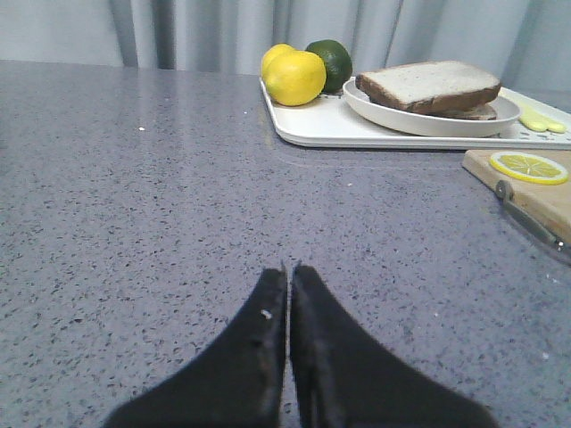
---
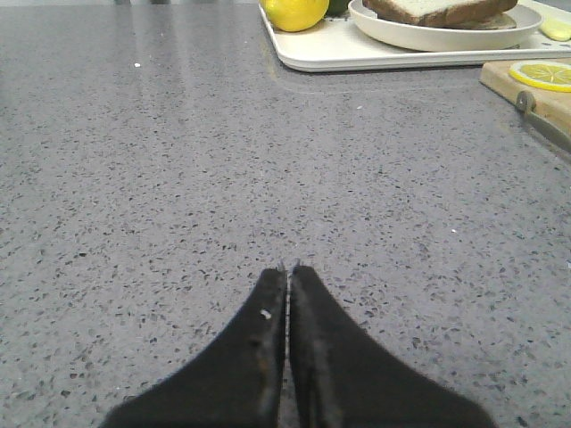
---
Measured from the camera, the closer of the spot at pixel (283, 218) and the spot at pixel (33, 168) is the spot at pixel (283, 218).
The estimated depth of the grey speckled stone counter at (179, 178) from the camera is 25.1 centimetres.
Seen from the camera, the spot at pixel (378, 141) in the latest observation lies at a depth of 28.9 centimetres.
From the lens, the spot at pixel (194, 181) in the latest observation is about 24.8 centimetres away.
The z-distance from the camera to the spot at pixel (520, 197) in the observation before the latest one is 32.5 centimetres.
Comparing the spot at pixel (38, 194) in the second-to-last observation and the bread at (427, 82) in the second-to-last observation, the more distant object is the bread at (427, 82) in the second-to-last observation.
